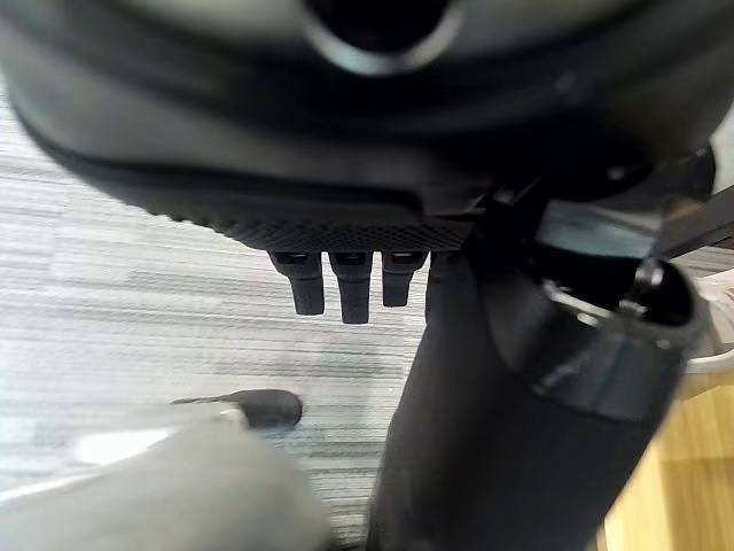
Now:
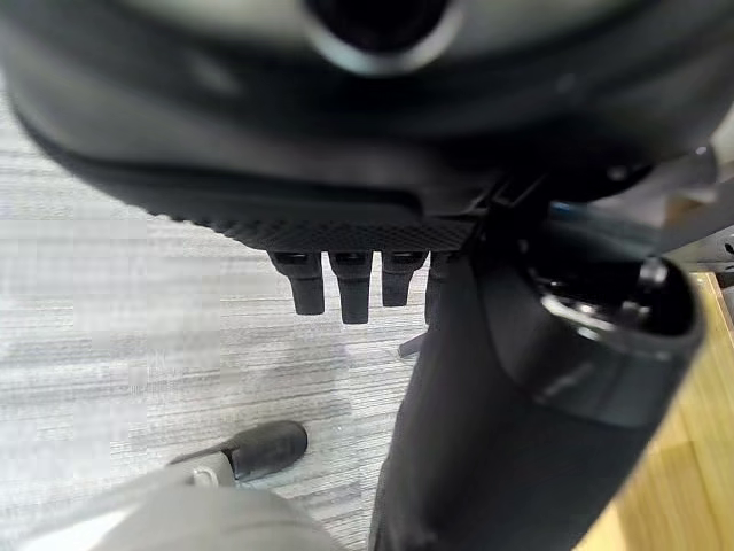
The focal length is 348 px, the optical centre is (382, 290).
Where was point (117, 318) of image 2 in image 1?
[203, 256]
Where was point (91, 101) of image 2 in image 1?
on the gripper
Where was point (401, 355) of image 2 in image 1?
hidden
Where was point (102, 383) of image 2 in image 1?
[182, 310]
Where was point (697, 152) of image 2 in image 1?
on the gripper
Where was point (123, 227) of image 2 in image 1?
hidden
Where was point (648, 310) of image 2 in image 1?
on the gripper
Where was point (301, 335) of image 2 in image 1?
hidden
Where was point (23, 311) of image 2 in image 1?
[128, 237]
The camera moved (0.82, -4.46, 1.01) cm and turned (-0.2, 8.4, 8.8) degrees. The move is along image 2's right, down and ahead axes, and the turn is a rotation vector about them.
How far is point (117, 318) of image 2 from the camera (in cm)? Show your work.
Same point in image 1: (203, 256)
Lens distortion: small
Without the rotation = (203, 256) rotated by (0.2, -8.4, -8.8) degrees = (129, 286)
Disparity in y = 286 − 318 = -32 px
Pixels from centre = 286 − 290 = -4 px
Depth = (focal length × move down − pixels from centre × move ahead) ÷ disparity = (348 × (-4.46) − (-4) × 1.01) ÷ (-32) = (-1552.08 − (-4.04)) ÷ (-32) = -1548.04 ÷ (-32) = 48.4 cm
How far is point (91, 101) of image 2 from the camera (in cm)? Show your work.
Same point in image 1: it moves with the camera, so can't triangulate
Estimated depth ≈ 4.7 cm
